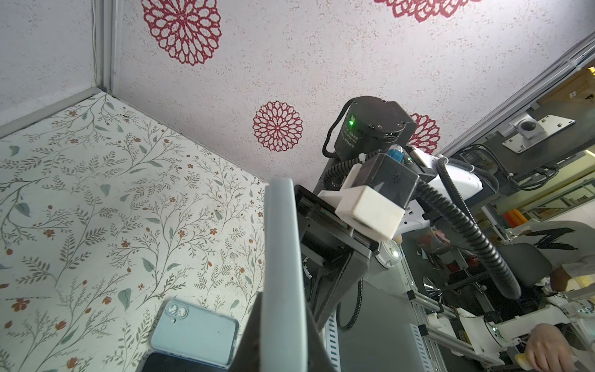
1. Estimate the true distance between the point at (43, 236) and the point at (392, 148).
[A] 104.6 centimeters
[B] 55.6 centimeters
B
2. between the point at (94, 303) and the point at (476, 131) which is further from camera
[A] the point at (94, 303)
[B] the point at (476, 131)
B
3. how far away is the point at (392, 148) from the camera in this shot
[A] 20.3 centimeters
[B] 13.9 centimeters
A
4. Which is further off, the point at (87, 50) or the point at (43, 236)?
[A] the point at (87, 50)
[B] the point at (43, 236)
A
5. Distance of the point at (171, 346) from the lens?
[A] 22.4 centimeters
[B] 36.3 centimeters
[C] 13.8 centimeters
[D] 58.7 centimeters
B
